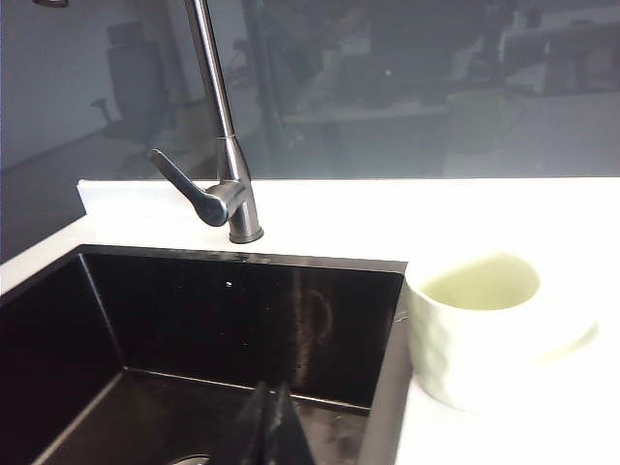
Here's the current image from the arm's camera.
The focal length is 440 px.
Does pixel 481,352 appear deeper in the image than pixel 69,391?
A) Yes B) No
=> B
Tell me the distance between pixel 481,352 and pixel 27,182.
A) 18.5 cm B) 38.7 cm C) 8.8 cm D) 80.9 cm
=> D
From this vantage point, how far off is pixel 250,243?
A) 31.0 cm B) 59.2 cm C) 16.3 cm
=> B
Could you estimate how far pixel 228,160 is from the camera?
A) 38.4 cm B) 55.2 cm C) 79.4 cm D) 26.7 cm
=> B
